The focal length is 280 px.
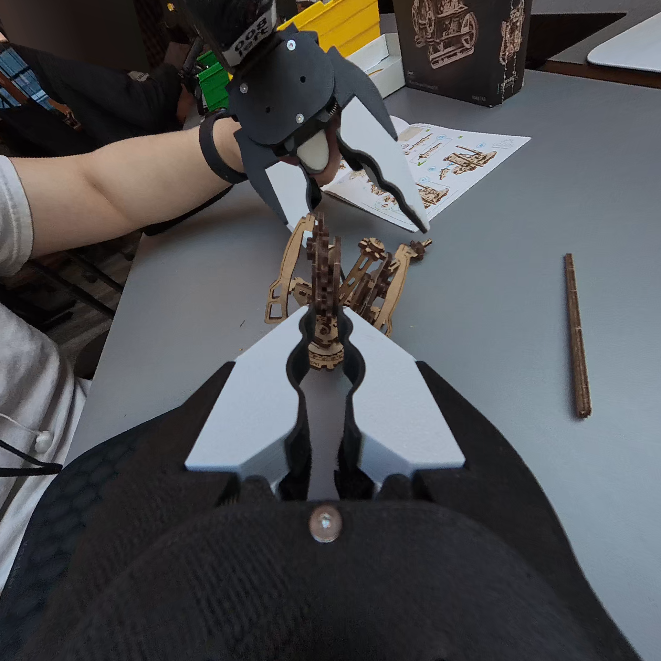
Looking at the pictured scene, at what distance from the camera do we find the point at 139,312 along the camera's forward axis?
33.6 cm

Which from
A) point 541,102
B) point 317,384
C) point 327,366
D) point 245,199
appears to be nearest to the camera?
point 327,366

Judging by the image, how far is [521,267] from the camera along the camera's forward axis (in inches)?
7.17

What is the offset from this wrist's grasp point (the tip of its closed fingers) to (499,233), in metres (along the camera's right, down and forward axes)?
(0.126, -0.058, 0.051)

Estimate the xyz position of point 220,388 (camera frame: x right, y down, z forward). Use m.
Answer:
(-0.033, 0.018, 0.084)

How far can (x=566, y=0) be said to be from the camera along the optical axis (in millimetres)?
385

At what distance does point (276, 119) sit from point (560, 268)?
0.209 metres

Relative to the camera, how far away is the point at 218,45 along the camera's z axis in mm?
144

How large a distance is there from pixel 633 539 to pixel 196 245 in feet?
1.482

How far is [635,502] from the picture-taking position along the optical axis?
4.24 inches

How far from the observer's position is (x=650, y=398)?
0.123 meters

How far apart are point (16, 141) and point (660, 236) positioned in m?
2.452

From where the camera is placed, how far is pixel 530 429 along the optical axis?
0.132 m

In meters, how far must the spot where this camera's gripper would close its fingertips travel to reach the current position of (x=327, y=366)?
0.038

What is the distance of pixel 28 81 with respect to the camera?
12.310 ft

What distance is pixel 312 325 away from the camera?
131mm

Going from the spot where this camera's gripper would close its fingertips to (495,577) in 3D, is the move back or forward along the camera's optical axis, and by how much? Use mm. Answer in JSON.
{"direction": "back", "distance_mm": 109}

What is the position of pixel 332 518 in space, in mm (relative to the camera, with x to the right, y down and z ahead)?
(0, 35, 52)

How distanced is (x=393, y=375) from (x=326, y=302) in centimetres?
6.2

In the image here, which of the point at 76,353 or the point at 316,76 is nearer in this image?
the point at 316,76

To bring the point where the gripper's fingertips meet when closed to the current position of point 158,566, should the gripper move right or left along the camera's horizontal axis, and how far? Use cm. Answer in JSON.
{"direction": "left", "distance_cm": 2.6}

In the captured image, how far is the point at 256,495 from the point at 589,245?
0.753 feet

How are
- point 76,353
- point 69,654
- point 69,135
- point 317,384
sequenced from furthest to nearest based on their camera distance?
point 76,353
point 69,135
point 317,384
point 69,654

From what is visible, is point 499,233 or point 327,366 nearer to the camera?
point 327,366

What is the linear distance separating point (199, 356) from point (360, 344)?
0.197m

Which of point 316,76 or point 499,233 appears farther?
point 499,233

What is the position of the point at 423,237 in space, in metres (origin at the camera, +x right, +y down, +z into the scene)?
(0.077, -0.077, 0.230)
